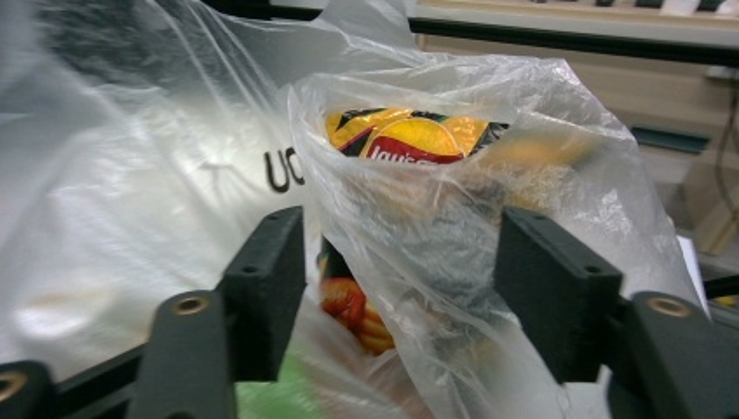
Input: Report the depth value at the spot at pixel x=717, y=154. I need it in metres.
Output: Estimated at 1.190m.
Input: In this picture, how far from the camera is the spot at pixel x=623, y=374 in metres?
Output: It's roughly 0.066m from the lens.
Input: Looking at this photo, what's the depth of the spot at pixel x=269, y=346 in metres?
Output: 0.075m, roughly.
